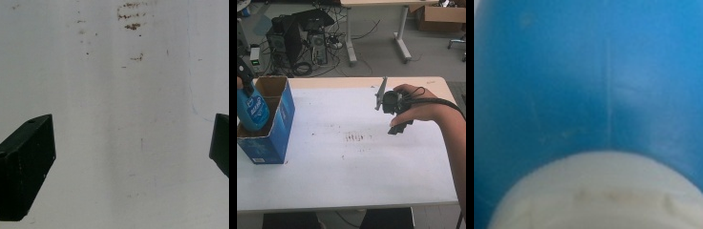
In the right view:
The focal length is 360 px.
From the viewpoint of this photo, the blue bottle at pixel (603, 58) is 67 mm away.
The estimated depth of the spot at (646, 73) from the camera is 68 mm.
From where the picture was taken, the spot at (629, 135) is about 66 mm away.
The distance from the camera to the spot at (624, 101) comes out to 66 mm.
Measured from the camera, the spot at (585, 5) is 70 mm away.
